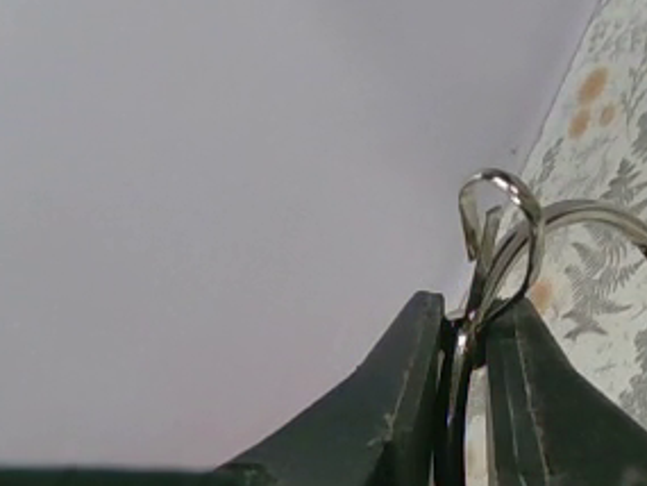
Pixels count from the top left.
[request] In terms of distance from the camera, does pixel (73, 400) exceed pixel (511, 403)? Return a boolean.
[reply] True
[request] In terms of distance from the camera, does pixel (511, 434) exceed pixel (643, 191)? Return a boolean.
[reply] False
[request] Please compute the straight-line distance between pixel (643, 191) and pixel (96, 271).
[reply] About 437 mm, straight-line.
